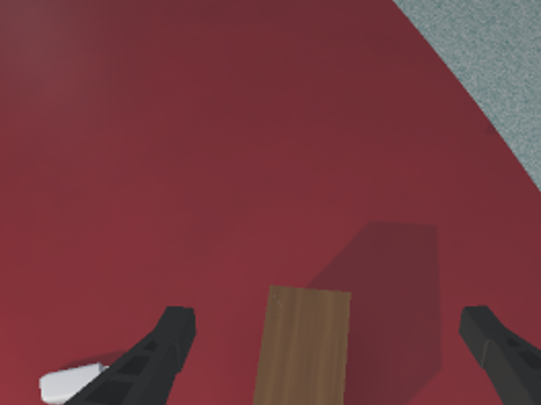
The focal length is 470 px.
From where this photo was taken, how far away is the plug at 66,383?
0.236 metres
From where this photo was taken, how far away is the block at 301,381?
0.200 metres
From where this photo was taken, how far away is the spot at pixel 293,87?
0.373 metres
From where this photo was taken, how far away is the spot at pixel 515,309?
0.255 metres
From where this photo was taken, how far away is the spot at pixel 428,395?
0.232 metres
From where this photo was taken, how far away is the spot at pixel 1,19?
0.480 metres
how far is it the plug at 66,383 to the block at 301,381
0.134 metres
